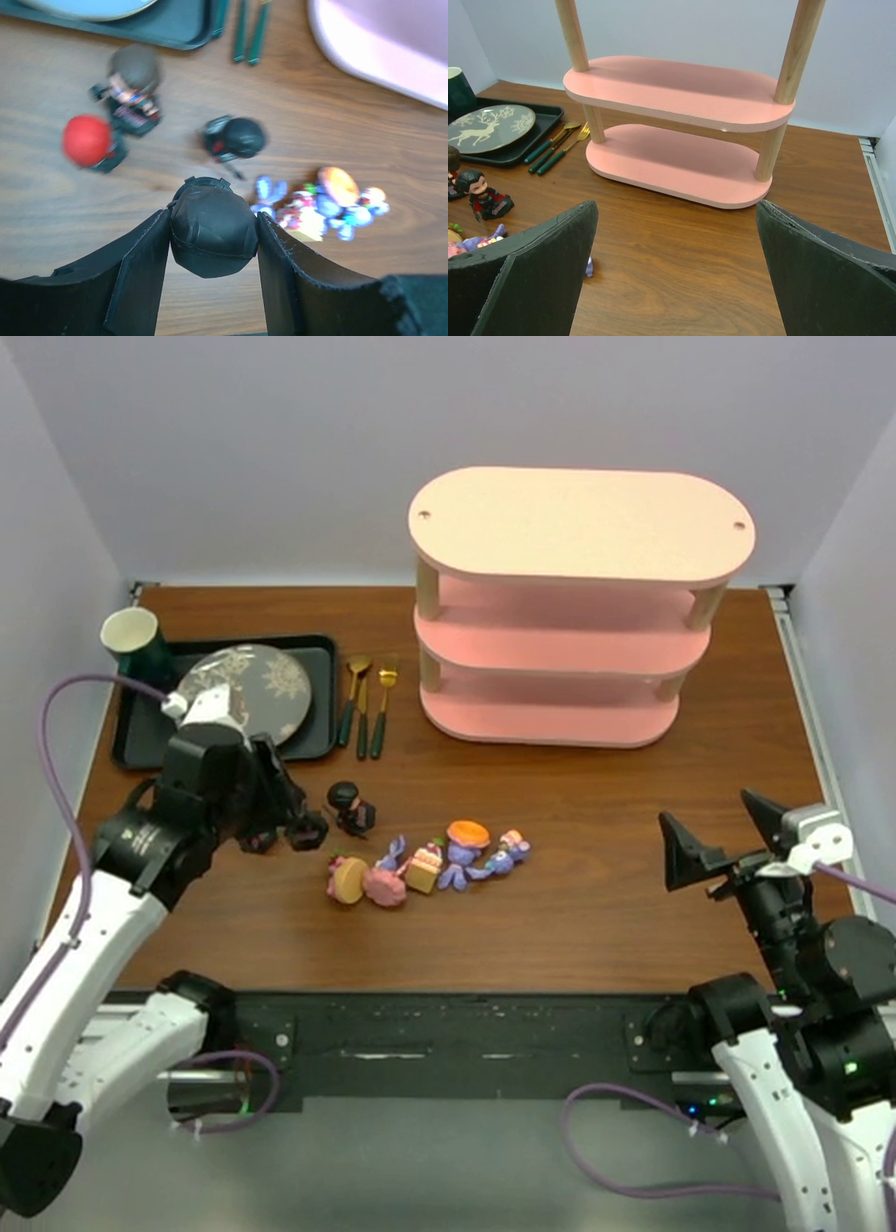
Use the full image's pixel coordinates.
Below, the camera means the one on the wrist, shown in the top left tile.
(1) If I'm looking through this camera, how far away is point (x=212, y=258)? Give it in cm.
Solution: about 12.6 cm
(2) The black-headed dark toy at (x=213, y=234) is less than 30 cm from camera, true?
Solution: yes
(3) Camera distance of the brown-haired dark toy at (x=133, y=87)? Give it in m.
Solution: about 0.217 m
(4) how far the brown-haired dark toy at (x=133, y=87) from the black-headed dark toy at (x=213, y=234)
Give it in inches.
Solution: about 5.9 in
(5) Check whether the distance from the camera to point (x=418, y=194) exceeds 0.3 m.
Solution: yes
